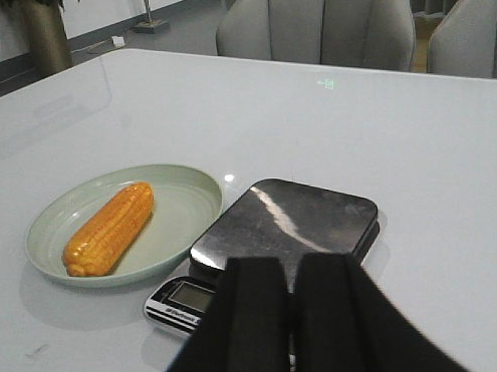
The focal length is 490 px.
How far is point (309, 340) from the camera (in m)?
0.080
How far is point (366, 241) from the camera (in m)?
0.430
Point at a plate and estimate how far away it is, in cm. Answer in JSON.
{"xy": [187, 194], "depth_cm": 56.9}
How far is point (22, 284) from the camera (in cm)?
47.2
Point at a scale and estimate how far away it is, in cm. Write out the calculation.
Location: (285, 220)
Edge pixels: (155, 291), (363, 197)
Size in the image = √((363 - 155)² + (291 - 197)²) = 228 px
Real size ≈ 20.7 cm
Distance = focal length × real size / size in the image = 490 × 20.7 / 228 = 44.5 cm
